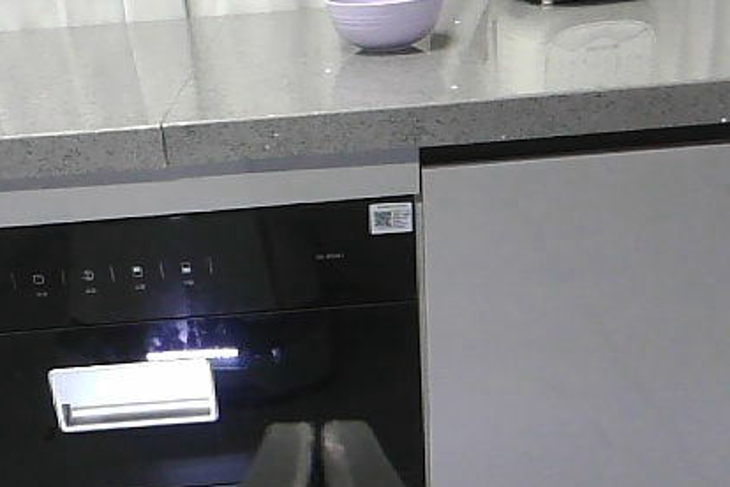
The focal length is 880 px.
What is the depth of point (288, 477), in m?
0.100
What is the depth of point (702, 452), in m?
0.947
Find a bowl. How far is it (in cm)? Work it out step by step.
Pixel: (381, 18)
Edge pixels: (334, 21), (438, 15)
Size in the image = √((438 - 334)² + (21 - 15)²) = 104 px
True size ≈ 11.3 cm
Depth = focal length × true size / size in the image = 880 × 11.3 / 104 = 95.6 cm
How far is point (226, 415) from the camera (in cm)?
92.7
